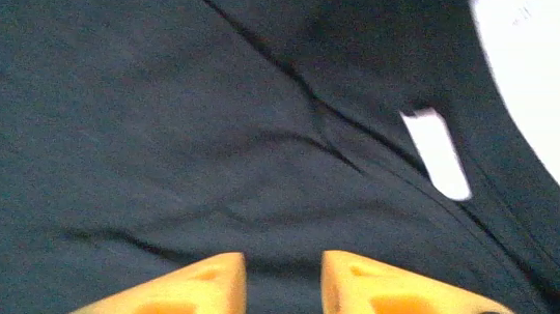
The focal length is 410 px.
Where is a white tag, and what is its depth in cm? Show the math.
Pixel: (428, 132)
Endpoints: (420, 112), (460, 200)
Span in the image = √((460 − 420)² + (200 − 112)²) = 97 px
Real span ≈ 3.8 cm
Depth = focal length × real span ÷ span in the image = 410 × 3.8 ÷ 97 = 16.1 cm
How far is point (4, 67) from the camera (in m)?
0.210
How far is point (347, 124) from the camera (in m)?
0.166
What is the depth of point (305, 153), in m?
0.171
